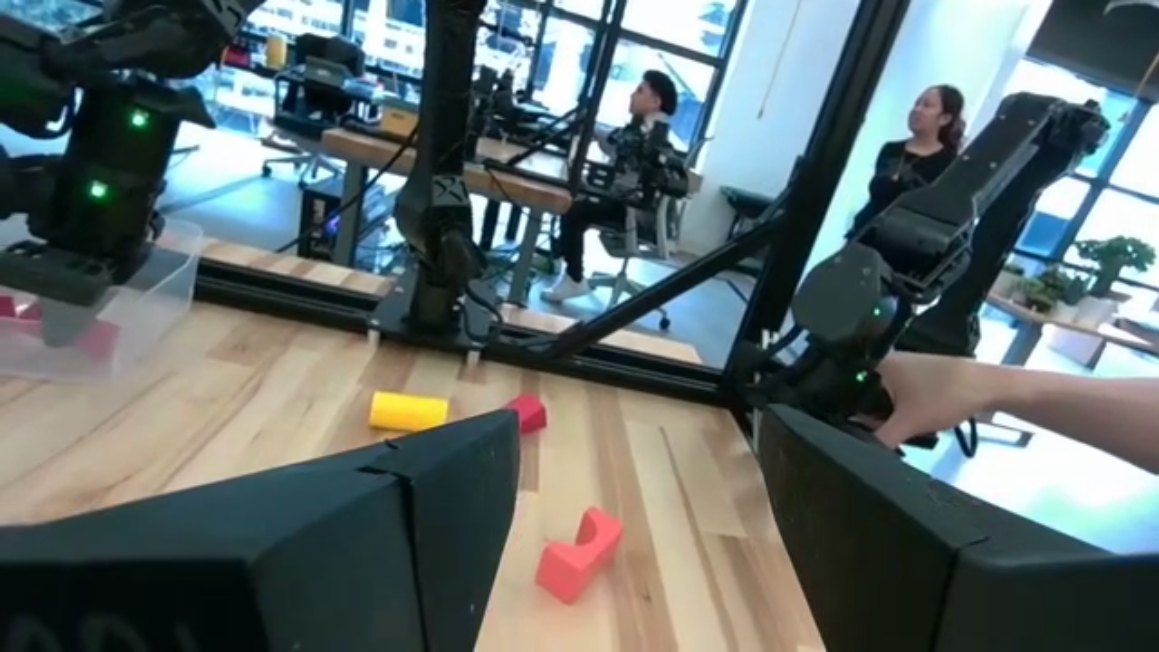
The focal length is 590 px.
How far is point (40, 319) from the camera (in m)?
0.422
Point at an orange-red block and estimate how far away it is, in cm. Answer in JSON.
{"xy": [580, 551], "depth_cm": 38.0}
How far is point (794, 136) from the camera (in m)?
4.591
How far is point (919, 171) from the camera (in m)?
2.740
